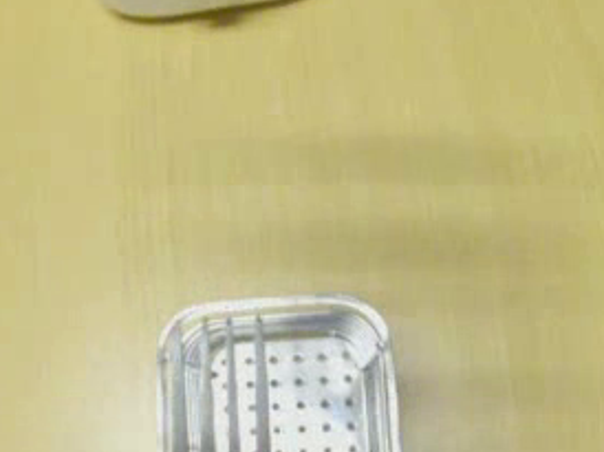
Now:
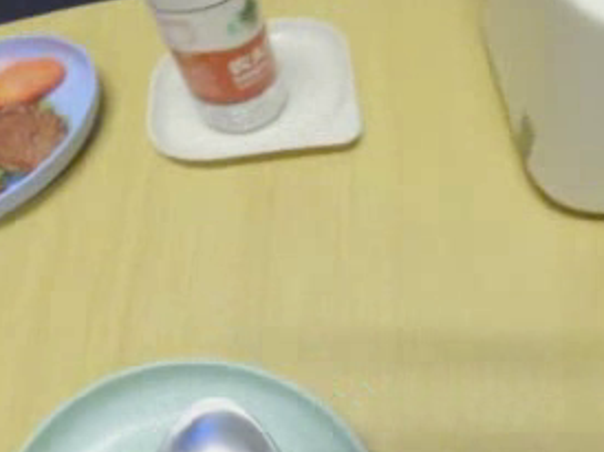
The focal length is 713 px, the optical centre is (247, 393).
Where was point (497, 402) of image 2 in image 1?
[44, 218]
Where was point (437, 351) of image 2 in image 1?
out of view
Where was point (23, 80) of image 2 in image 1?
out of view
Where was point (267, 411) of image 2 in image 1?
out of view
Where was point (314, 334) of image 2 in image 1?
out of view
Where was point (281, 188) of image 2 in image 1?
out of view
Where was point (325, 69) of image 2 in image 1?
out of view
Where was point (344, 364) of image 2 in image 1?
out of view
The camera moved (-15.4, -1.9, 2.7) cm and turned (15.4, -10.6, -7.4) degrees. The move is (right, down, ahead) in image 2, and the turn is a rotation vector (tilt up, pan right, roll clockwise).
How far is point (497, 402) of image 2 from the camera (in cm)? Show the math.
Same point in image 1: (44, 218)
Lens distortion: too large to triangulate
Depth by eye ≈ 34.2 cm
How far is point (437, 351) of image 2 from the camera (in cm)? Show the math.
Same point in image 1: out of view, so can't triangulate
Depth by eye ≈ 35.9 cm
